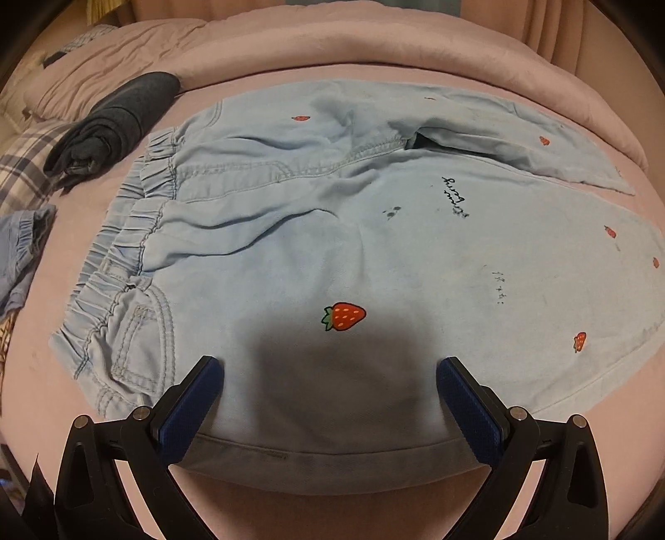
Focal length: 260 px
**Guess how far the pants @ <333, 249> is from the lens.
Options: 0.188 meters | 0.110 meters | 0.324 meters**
0.110 meters

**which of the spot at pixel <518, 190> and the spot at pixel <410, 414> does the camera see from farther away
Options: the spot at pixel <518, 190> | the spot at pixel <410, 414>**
the spot at pixel <518, 190>

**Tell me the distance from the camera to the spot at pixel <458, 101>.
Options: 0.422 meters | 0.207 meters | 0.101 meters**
0.207 meters

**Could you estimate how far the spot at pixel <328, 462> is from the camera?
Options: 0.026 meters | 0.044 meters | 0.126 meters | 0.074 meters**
0.074 meters

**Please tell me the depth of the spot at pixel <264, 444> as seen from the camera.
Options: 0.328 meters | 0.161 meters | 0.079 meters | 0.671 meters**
0.079 meters

